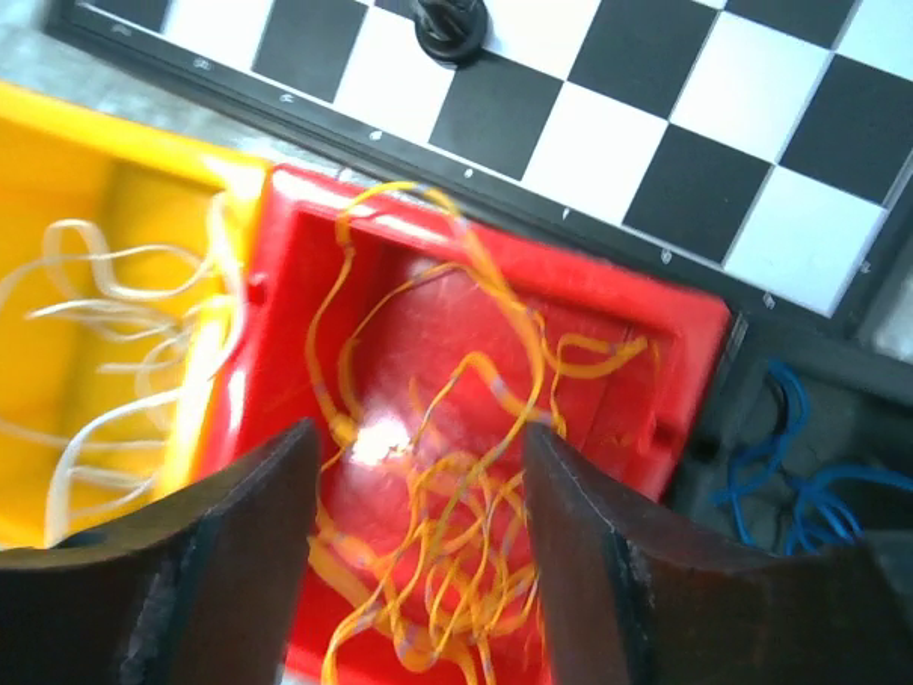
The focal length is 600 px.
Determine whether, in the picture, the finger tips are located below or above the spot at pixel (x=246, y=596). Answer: above
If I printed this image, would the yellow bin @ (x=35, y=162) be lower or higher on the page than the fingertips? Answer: higher
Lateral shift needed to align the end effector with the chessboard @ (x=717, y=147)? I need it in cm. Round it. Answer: right: 9 centimeters
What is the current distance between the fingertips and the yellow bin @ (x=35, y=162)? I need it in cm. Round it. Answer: ~17 centimeters
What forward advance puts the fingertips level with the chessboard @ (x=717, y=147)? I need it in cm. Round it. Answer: ~9 centimeters
